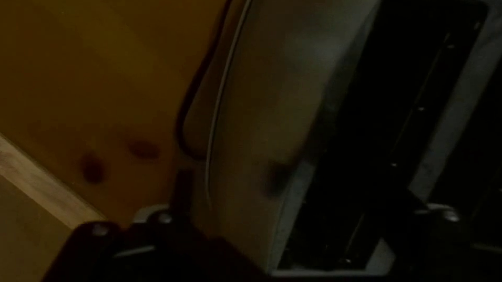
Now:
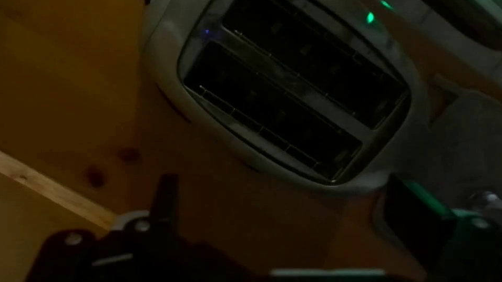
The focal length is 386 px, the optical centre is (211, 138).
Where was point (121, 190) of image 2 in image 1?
[123, 194]
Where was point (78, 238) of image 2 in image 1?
on the gripper
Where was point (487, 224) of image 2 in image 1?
on the gripper
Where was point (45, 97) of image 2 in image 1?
[44, 47]
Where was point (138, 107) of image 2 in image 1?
[172, 91]
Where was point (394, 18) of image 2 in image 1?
out of view
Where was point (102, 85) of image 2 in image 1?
[129, 49]
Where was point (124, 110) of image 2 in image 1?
[152, 89]
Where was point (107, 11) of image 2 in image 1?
out of view
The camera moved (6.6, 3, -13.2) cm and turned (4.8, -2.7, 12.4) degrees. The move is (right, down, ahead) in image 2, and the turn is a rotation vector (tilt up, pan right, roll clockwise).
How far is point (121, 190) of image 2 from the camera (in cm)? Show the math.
Same point in image 1: (123, 194)
Lens distortion: small
With the camera's turn undone = (123, 194) rotated by (-4.8, 2.7, -12.4) degrees = (158, 243)
Disparity in y = 243 - 190 = 53 px
Pixels from centre = 243 - 138 = 105 px
Depth = (focal length * move down - pixels from centre * move ahead) / disparity = (386 * 3 - 105 * (-13.2)) / 53 = (1158 - (-1386)) / 53 = 2544 / 53 = 48.0 cm
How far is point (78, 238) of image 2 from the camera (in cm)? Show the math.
Same point in image 1: it moves with the camera, so can't triangulate
Depth ~ 10.7 cm
